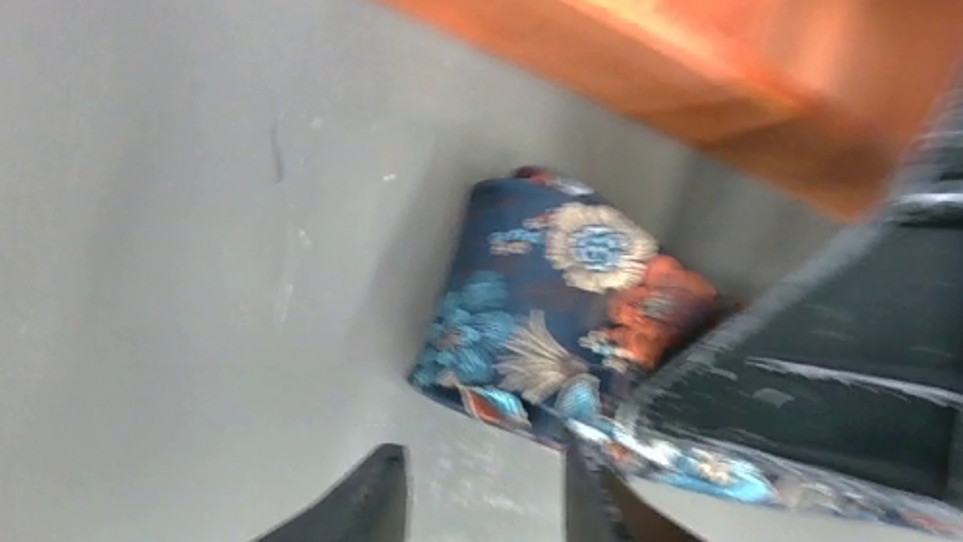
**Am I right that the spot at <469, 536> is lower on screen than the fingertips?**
Yes.

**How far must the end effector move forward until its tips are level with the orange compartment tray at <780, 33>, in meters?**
Roughly 0.143 meters ahead of the tips.

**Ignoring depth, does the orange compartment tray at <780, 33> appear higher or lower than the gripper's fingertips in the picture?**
The orange compartment tray at <780, 33> is higher in the picture.

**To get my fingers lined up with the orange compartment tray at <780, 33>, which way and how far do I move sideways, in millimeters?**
It's 89 millimeters right.

